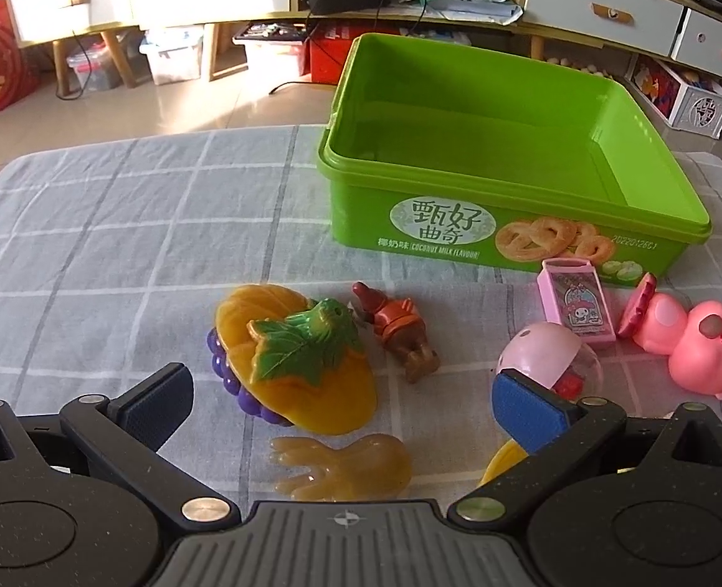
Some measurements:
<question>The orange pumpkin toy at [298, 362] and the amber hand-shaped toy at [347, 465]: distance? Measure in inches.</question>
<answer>roughly 1.8 inches</answer>
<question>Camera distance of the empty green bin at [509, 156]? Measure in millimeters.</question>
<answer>roughly 366 millimeters</answer>
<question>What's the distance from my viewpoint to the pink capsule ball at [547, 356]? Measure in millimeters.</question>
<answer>roughly 201 millimeters</answer>
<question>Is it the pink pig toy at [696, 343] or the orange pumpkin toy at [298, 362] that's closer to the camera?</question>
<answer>the orange pumpkin toy</answer>
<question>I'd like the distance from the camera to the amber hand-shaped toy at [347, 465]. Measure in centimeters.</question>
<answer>roughly 17.8 centimeters</answer>
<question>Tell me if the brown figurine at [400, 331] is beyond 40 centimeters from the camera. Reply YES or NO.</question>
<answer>NO</answer>
